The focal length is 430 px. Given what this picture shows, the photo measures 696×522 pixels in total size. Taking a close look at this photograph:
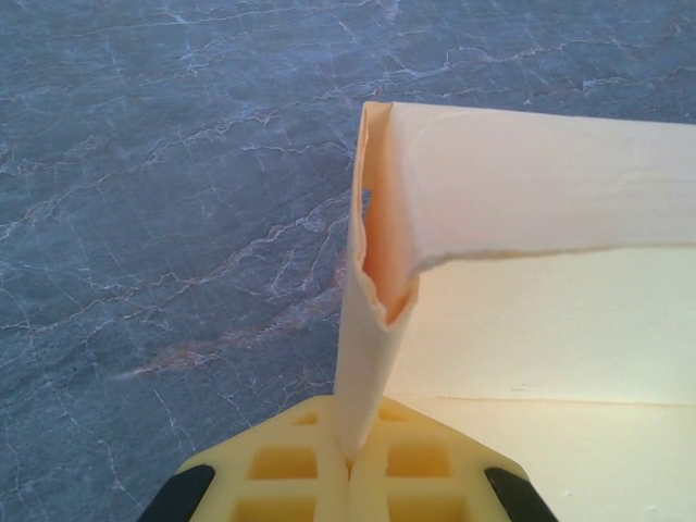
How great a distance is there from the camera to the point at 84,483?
0.142 m

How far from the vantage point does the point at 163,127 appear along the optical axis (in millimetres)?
216

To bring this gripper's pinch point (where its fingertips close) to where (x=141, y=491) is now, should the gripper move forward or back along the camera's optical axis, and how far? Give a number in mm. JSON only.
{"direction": "forward", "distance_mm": 49}

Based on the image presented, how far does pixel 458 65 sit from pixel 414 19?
0.050 meters

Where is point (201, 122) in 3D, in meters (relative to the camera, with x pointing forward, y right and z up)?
(0.221, -0.073, 0.072)

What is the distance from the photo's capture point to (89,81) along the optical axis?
224mm

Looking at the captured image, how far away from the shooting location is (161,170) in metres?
0.204

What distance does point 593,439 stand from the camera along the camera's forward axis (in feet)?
0.485

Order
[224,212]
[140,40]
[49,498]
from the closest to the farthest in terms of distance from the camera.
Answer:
[49,498] → [224,212] → [140,40]

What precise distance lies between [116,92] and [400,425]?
0.747 feet

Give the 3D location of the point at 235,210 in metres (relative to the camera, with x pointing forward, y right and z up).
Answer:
(0.199, -0.050, 0.024)

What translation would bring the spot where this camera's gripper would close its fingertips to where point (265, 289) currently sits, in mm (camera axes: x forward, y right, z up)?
(89, -34, 23)

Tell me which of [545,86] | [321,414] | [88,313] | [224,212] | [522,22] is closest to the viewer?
[321,414]

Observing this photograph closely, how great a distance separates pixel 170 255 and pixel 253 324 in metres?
0.049

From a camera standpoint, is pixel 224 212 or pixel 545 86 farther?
pixel 545 86

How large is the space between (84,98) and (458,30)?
0.769ft

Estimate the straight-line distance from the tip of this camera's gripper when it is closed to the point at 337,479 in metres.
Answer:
0.032

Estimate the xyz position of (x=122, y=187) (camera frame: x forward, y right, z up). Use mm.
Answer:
(196, -102, 34)

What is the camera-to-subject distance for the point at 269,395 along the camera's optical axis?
16.3 centimetres

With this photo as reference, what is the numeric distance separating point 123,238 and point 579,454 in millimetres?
197

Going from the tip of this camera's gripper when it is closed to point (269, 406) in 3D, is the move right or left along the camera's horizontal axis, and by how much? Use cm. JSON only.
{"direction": "left", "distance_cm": 2.9}

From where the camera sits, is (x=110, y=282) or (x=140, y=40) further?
(x=140, y=40)

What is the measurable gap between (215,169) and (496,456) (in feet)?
0.597

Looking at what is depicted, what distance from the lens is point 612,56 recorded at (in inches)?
11.80

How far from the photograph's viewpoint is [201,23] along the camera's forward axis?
0.844 feet

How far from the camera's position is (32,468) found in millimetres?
142

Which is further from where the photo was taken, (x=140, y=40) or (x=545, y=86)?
(x=545, y=86)
